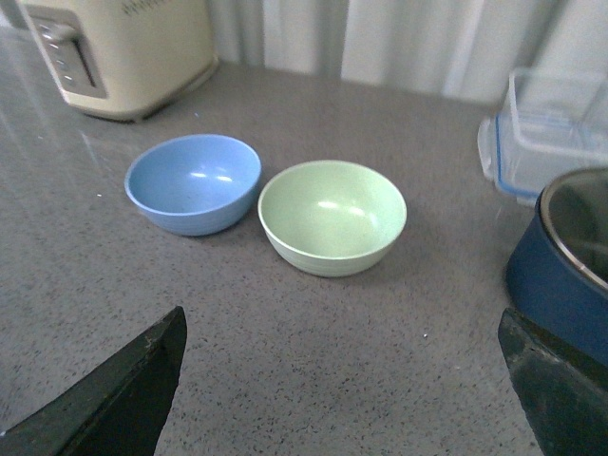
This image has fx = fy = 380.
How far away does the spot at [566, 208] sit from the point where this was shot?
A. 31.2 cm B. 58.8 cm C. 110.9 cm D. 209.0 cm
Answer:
A.
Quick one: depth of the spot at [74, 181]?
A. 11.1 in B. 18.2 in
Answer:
B.
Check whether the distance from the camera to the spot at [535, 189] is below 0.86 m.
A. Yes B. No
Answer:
A.
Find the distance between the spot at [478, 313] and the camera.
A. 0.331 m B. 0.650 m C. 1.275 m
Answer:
A.
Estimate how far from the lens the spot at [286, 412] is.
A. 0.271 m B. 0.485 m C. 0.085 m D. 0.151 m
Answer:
A.
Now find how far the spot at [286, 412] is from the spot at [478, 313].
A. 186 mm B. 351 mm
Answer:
A.
